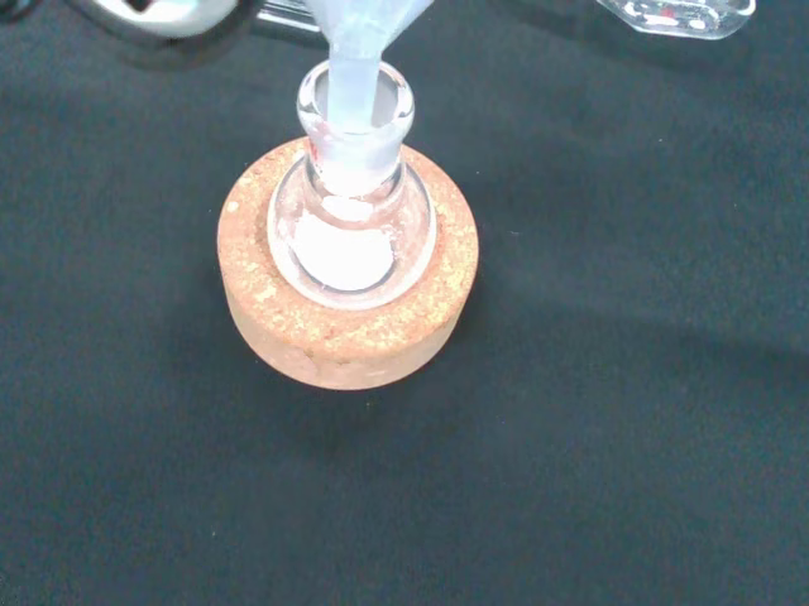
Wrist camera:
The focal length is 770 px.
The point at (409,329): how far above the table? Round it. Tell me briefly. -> Its height is 3 centimeters.
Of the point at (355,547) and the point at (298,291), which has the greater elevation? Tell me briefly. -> It's the point at (298,291).
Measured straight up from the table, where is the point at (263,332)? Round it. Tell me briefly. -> It's 2 centimeters up.
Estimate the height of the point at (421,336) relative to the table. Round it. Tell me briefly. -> Its height is 3 centimeters.
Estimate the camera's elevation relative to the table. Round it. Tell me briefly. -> It's 23 centimeters up.
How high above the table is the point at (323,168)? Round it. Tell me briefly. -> It's 7 centimeters up.
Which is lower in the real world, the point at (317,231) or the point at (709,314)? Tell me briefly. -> It's the point at (709,314).
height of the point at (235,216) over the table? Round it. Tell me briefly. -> Its height is 3 centimeters.
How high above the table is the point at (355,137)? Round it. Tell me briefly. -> Its height is 8 centimeters.
